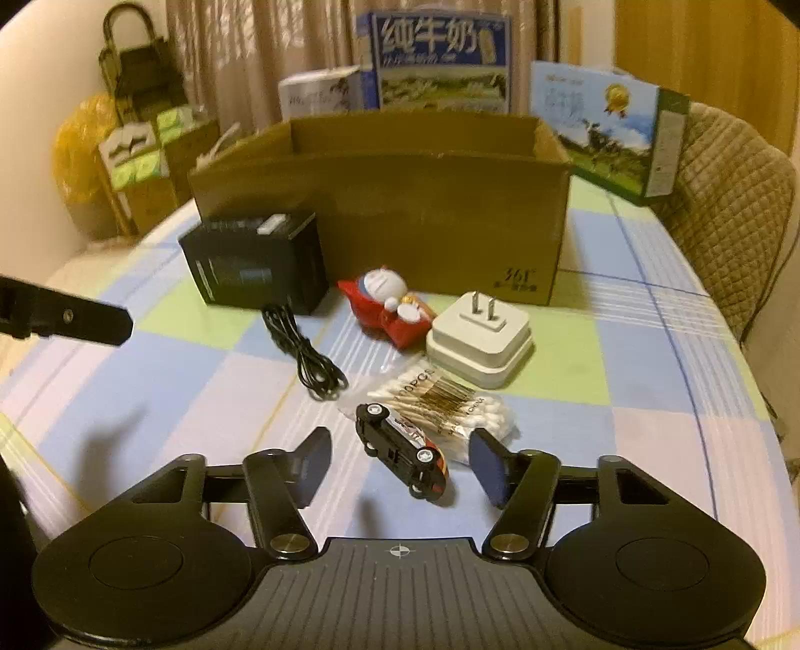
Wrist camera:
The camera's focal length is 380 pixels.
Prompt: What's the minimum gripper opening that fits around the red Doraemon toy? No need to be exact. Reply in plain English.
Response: For the red Doraemon toy, the width is 4 cm.

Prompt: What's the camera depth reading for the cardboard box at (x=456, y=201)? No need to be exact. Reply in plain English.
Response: Seen from the camera, the cardboard box at (x=456, y=201) lies at a depth of 26 cm.

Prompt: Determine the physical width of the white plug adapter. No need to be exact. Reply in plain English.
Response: A gripper closing on the white plug adapter needs an opening of about 7 cm.

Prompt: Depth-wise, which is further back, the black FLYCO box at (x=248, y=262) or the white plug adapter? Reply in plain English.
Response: Out of the black FLYCO box at (x=248, y=262) and the white plug adapter, the one further from the camera is the black FLYCO box.

